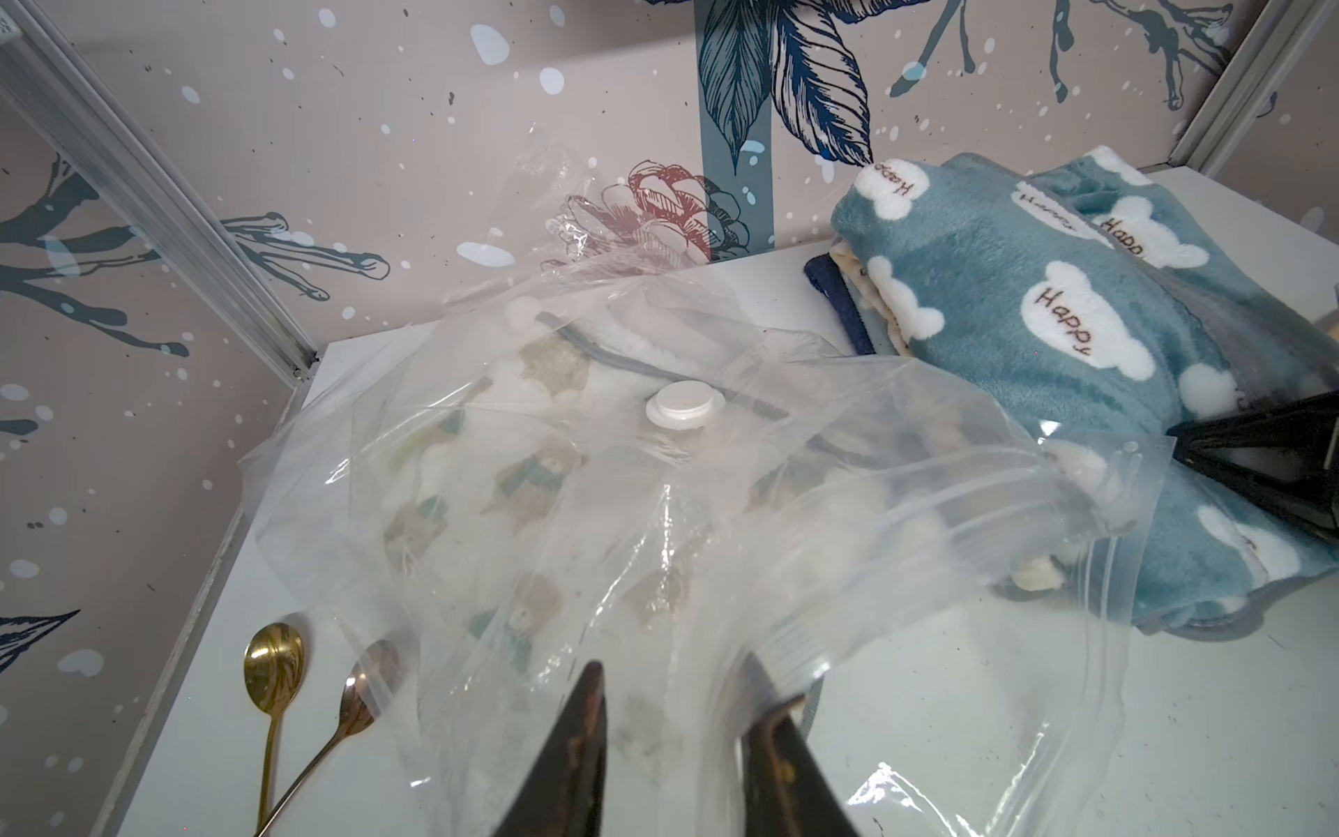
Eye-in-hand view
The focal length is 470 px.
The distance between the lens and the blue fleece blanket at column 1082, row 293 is 31 cm.
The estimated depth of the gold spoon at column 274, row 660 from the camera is 33 cm.
